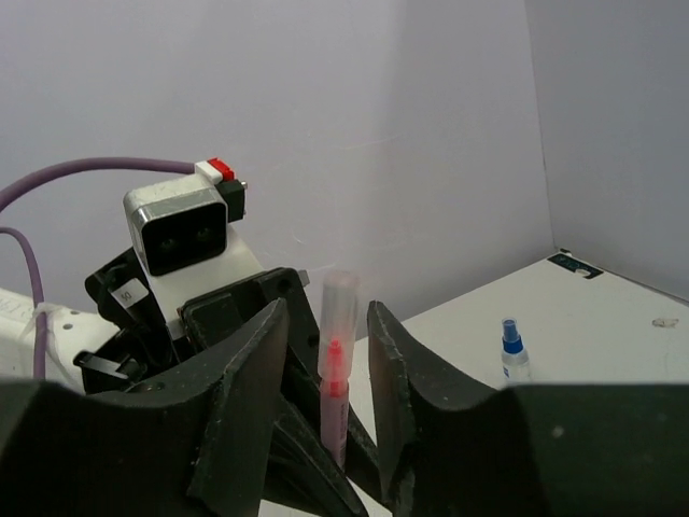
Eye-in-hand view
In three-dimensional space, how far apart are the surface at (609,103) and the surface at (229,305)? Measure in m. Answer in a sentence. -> Measured in 3D, the distance from the surface at (609,103) to the surface at (229,305) is 0.679 m.
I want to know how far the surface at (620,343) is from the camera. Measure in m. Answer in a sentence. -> The depth of the surface at (620,343) is 0.585 m.
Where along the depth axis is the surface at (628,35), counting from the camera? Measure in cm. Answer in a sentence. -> The surface at (628,35) lies at roughly 56.6 cm from the camera.
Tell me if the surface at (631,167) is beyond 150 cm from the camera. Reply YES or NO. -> NO
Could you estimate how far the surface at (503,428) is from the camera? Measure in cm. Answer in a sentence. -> Relative to the camera, the surface at (503,428) sits at a depth of 3.7 cm.
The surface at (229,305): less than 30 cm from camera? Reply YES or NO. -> YES
